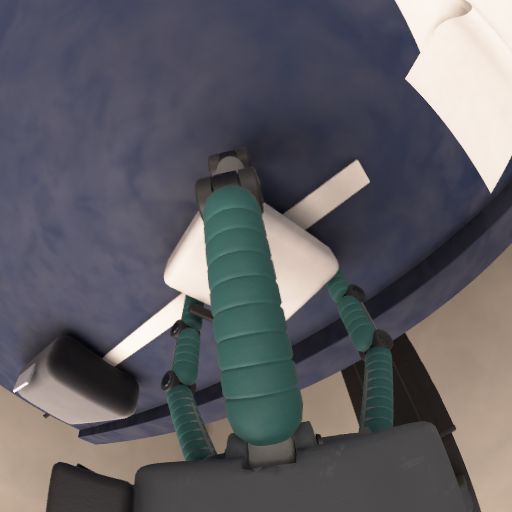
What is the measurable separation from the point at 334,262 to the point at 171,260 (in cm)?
10.8

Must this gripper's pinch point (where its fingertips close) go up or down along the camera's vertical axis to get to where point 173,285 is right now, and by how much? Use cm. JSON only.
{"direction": "down", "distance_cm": 2.3}

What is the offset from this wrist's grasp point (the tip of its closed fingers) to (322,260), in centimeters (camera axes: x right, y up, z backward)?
(4.5, -0.7, 1.8)

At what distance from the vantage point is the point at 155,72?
4.30 inches

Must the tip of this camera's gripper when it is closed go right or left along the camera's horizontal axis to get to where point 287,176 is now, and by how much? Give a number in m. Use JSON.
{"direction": "right", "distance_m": 0.022}

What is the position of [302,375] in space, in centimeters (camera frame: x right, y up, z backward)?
(5.1, -13.1, -24.8)

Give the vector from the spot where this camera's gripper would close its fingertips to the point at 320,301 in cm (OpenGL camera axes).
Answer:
(6.1, -4.5, -4.4)

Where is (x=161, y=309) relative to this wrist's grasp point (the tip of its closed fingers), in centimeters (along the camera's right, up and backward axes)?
(-8.1, -5.1, -2.8)

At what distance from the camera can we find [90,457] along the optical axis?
3.219ft

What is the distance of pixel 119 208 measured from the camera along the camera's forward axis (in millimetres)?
154

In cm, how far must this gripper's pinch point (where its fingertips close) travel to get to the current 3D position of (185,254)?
5.1

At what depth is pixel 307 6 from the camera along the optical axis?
0.302 feet

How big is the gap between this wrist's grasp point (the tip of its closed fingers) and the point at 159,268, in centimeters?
7.5

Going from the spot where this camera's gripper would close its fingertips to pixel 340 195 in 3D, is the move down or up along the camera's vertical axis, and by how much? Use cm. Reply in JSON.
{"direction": "up", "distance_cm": 3.8}

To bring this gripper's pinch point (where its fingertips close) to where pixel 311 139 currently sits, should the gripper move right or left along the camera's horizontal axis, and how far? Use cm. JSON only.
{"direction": "right", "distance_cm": 3.6}

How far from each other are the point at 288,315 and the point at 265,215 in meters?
0.082

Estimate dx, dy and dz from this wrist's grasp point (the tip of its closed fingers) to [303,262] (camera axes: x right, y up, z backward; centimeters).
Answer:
(3.2, -0.8, 2.0)

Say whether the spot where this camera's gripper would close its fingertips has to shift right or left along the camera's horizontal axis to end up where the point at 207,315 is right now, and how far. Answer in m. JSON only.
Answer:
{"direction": "left", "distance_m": 0.032}

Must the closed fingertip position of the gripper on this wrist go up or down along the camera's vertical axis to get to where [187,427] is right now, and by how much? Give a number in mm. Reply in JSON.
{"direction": "down", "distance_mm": 87}
